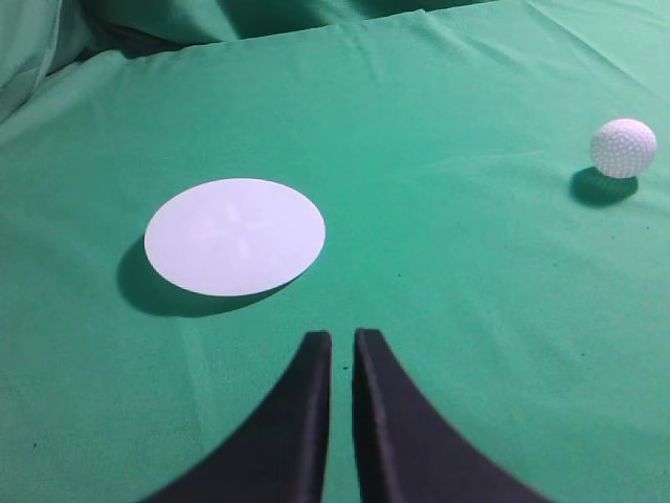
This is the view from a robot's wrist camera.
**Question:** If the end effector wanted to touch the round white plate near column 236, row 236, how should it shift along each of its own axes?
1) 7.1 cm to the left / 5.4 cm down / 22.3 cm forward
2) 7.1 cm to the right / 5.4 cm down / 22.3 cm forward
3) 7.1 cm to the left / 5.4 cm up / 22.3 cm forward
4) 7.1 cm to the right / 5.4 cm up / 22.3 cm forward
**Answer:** 1

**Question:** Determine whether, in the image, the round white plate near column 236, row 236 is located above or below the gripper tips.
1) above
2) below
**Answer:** 1

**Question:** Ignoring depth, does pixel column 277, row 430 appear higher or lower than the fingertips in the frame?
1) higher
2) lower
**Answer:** 2

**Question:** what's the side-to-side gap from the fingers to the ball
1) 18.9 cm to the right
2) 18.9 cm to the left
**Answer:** 1

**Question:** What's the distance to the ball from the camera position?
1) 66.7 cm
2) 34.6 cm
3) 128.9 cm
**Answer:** 2

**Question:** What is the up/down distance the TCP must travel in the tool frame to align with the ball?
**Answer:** 0.4 cm up

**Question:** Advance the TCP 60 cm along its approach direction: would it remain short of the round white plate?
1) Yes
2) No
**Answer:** 2

